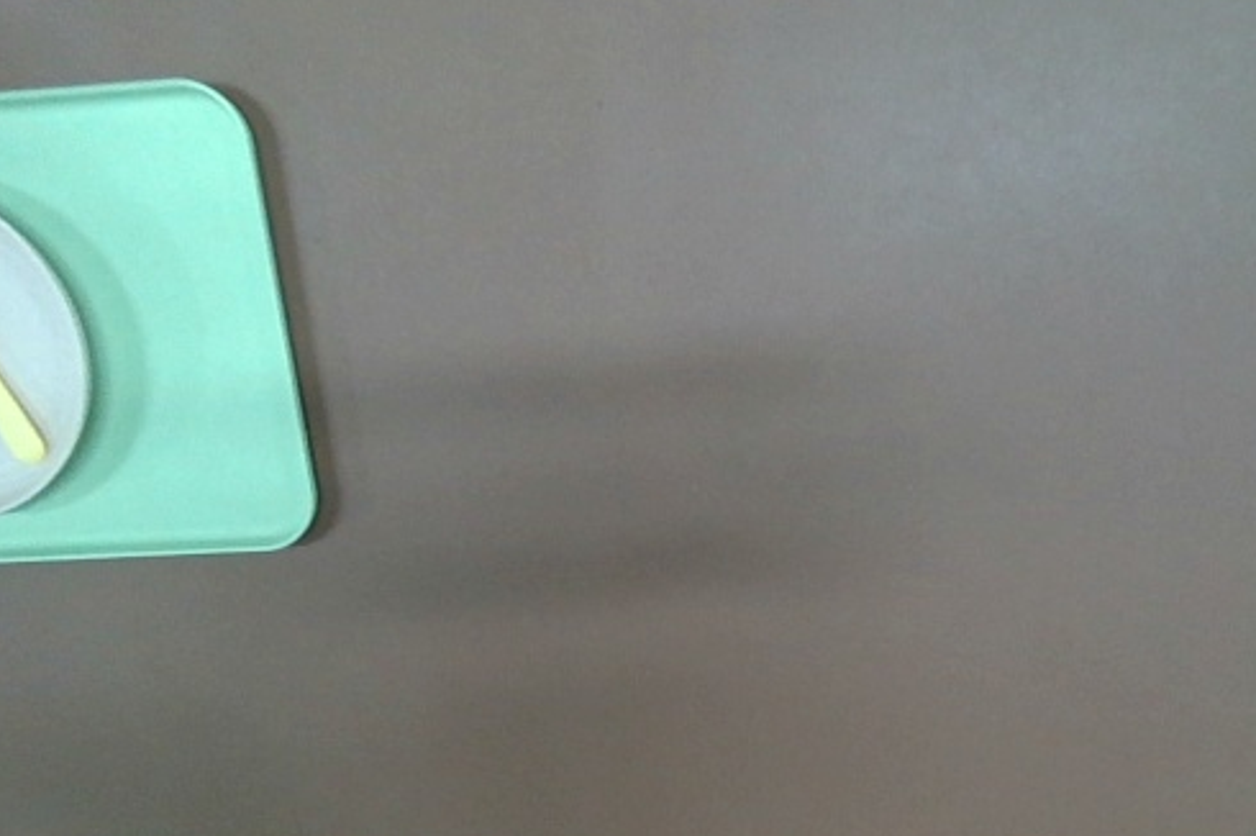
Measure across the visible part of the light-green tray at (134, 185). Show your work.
True span: about 27.3 cm
Edges: (112, 85), (133, 554)
Apparent span = sqrt((133 - 112)^2 + (554 - 85)^2) = 469 px
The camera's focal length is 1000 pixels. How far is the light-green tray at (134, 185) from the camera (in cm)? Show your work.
Distance from the camera = focal length * true span / apparent span = 1000 * 27.3 / 469 = 58.2 cm
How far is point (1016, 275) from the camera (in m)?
0.537
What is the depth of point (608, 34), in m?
0.519
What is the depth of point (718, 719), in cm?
61.9
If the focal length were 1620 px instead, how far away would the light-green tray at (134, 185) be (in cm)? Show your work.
Distance from the camera = focal length * true span / apparent span = 1620 * 27.3 / 469 = 94.3 cm
